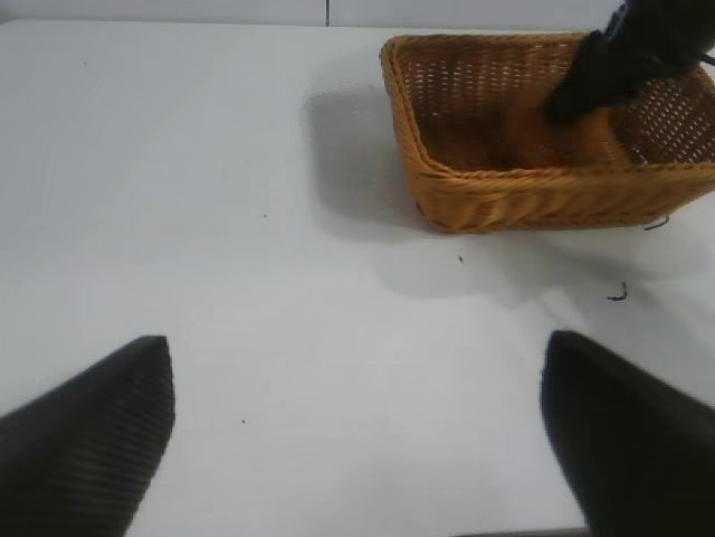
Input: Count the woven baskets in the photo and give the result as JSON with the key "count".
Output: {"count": 1}
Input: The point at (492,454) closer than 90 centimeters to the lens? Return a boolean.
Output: true
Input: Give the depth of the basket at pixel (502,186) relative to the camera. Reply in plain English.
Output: About 39.9 centimeters from the camera.
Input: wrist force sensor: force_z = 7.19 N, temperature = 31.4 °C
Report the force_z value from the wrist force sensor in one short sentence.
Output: The force_z reading is 7.19 N.
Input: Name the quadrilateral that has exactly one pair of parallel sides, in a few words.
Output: A trapezoid (or trapezium)
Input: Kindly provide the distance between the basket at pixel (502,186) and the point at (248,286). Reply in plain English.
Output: ~19.7 centimeters
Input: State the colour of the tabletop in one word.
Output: White
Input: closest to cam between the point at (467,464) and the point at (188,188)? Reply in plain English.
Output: That would be the point at (467,464).
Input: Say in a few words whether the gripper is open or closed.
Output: It is open
